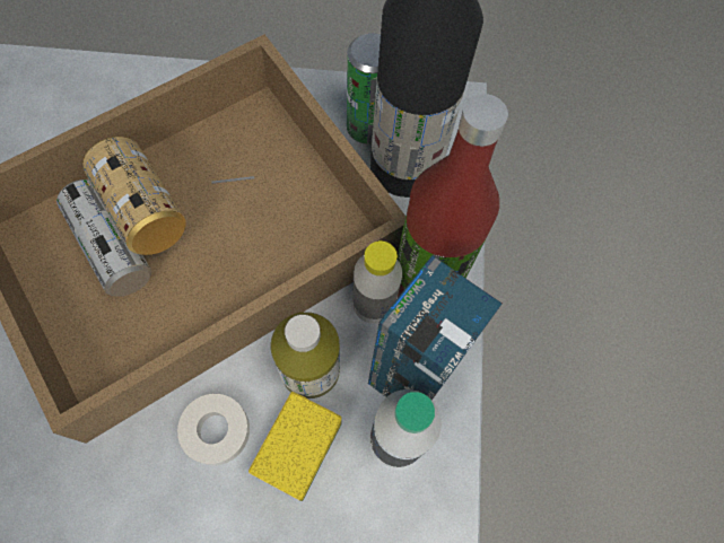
(1) Let me check the distance from the bottle at (455, 195) to the can at (102, 241). A rough figure will do.
Solution: approx. 386mm
(2) Let me check the distance from the spot at (525, 487) to the box at (428, 331). A rough figure will do.
Solution: approx. 963mm
(3) Let me check the distance from the spot at (389, 19) to the spot at (218, 45). A rough figure will do.
Solution: approx. 1327mm
(4) Let me check the distance from the spot at (159, 117) to the spot at (165, 94). A rough figure will do.
Solution: approx. 35mm
